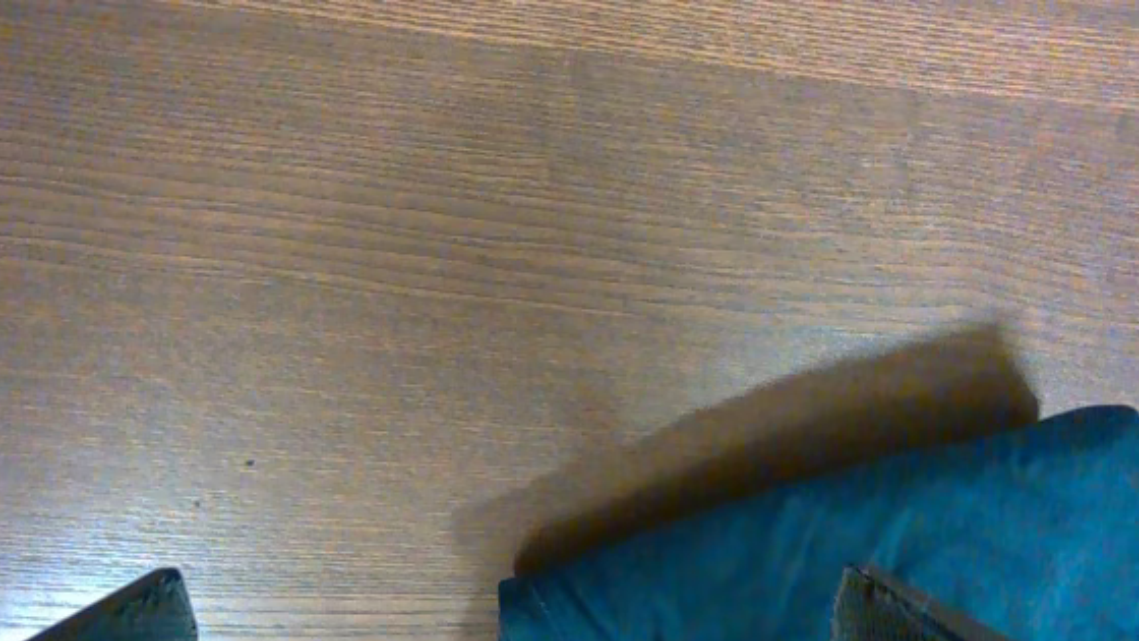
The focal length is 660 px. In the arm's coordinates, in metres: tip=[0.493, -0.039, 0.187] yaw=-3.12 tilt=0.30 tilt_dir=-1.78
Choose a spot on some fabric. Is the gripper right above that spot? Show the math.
Fabric: pixel (664, 637)
Spot straight below the gripper: (485, 372)
Gap right in the image: about 0.074 m
Gap up in the image: about -0.106 m
Image right, in the arm's axes = (cos(yaw), sin(yaw)) = (cos(-3.12), sin(-3.12)) = (-1.000, -0.022)
Image up, in the arm's axes = (-sin(yaw), cos(yaw)) = (0.022, -1.000)
Move = gap right * image right + gap up * image up = 0.074 * (-1.000, -0.022) + (-0.106) * (0.022, -1.000) = (-0.076, 0.104) m
Goal = tip + move = (0.493, -0.039) + (-0.076, 0.104) = (0.417, 0.065) m
Distance to move = sqrt((-0.076)^2 + 0.104^2) = 0.129 m
Lined up (within 0.02 m)? 0.129 >= 0.02, so no
